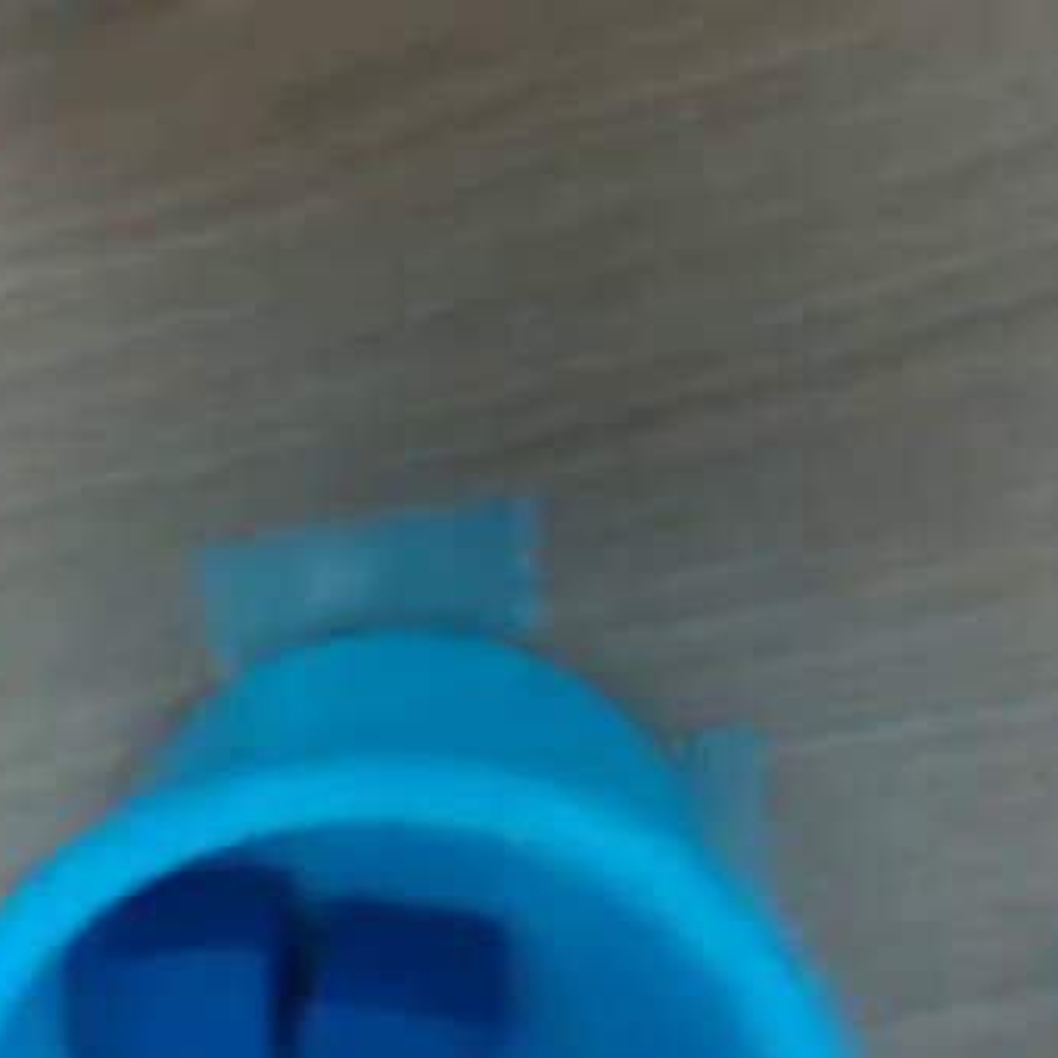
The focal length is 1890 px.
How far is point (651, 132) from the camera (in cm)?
22.5
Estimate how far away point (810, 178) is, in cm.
22.6
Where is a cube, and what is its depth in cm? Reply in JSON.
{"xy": [412, 981], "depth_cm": 24.0}
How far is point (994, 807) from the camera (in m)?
0.251
